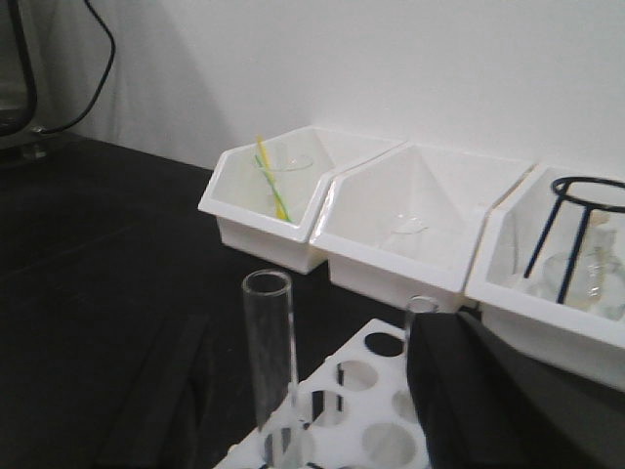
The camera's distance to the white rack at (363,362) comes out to 24.8 centimetres.
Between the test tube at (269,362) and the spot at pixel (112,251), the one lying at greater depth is the spot at pixel (112,251).
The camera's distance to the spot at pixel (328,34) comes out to 67.3 centimetres.
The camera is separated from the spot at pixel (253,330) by 16.3 centimetres.
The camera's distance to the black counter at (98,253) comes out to 62.1 centimetres.
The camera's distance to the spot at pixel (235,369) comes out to 41.8 centimetres.
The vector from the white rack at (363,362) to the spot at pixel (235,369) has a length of 20.1 centimetres.
